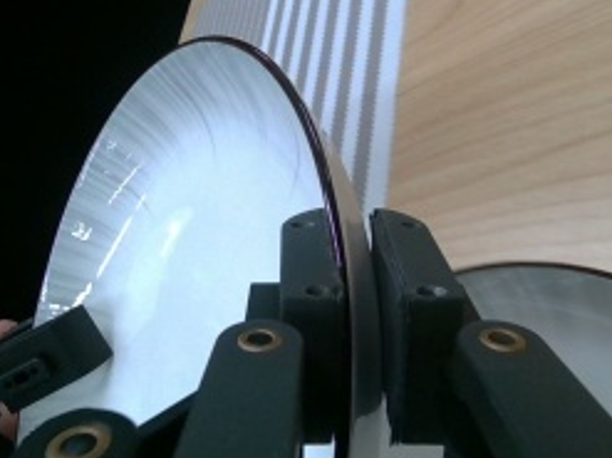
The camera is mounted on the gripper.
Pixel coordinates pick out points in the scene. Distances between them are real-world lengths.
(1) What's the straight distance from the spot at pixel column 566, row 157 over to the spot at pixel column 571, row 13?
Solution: 64 mm
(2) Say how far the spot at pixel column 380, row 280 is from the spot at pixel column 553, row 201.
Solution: 130 mm
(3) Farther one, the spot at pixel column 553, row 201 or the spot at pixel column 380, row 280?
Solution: the spot at pixel column 553, row 201
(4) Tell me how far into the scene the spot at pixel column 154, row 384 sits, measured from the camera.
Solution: 184 mm
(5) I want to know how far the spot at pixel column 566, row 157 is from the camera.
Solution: 197 mm
